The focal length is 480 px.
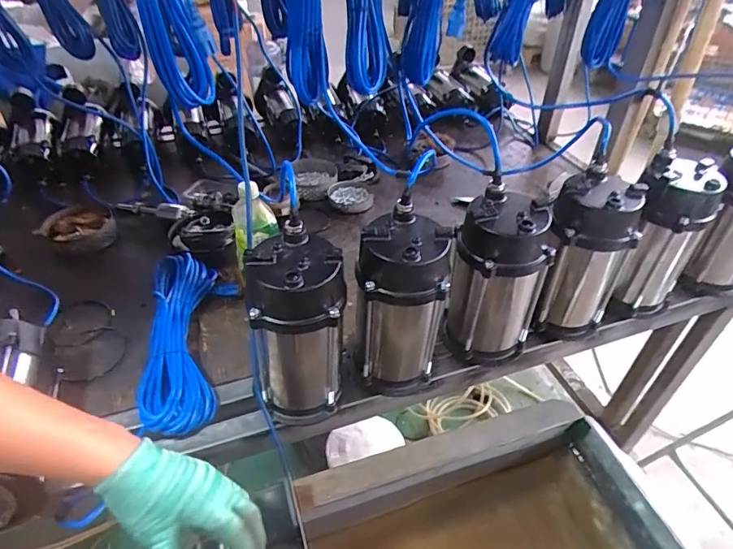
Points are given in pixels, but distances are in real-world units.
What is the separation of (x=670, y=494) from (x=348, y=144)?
141.3 centimetres

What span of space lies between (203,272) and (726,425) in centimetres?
166.6

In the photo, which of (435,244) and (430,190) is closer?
(435,244)

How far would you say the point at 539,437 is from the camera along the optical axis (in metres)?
0.679

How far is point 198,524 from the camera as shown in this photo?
1.417 ft

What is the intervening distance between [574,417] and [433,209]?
56.9 centimetres

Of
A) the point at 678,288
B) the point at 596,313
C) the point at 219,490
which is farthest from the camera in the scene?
the point at 678,288

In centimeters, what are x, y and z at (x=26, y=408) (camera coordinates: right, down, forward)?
(-28.7, 11.3, 40.1)

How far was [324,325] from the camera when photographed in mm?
555

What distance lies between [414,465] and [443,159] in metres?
0.790

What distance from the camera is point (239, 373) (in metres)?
0.746

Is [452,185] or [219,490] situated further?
[452,185]

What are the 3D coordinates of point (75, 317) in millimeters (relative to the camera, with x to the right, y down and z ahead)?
(-498, 75, 815)

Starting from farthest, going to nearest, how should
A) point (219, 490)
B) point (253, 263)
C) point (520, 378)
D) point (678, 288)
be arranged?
point (520, 378), point (678, 288), point (253, 263), point (219, 490)

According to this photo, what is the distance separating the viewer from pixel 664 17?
0.929 metres

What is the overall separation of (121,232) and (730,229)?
1153 mm

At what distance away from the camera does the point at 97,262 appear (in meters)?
0.939

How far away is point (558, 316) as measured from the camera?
0.772 metres

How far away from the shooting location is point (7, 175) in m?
1.053

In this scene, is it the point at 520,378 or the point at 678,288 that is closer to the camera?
the point at 678,288

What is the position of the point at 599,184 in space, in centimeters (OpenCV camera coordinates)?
(33.6, -13.0, 68.6)

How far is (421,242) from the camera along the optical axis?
586 mm

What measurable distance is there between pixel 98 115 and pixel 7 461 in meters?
1.003
